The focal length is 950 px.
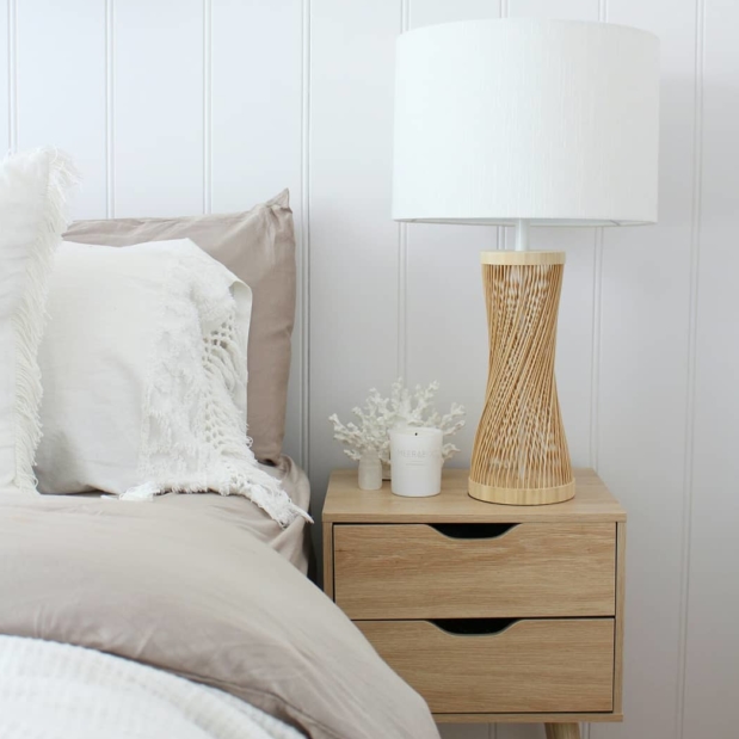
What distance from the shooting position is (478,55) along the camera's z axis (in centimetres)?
137

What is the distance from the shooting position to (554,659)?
1482mm

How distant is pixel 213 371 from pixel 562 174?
60cm

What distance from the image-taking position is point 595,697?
4.87 ft

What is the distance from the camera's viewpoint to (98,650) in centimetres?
74

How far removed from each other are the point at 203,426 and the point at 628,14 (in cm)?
109

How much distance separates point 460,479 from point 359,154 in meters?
0.63

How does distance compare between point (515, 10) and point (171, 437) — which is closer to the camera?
point (171, 437)

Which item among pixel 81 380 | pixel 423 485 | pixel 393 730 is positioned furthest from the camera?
pixel 423 485

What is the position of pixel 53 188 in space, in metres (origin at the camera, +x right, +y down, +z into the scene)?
(-0.43, -0.25, 1.31)

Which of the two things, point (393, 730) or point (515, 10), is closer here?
point (393, 730)

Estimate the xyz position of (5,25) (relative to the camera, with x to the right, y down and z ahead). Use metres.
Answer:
(-0.68, -0.64, 1.78)

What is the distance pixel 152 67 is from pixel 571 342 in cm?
94

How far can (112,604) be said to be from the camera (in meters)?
0.76

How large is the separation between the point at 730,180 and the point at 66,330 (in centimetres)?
122

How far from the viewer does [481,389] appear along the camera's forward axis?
1827 millimetres

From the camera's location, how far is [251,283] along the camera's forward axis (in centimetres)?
164

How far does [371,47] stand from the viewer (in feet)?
5.78

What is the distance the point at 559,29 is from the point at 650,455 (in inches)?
33.6

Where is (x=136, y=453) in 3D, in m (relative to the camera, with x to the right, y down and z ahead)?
(-0.32, 0.11, 1.31)

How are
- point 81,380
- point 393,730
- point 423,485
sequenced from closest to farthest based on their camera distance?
point 393,730, point 81,380, point 423,485

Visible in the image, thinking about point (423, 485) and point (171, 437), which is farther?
point (423, 485)

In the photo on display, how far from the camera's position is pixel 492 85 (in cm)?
137
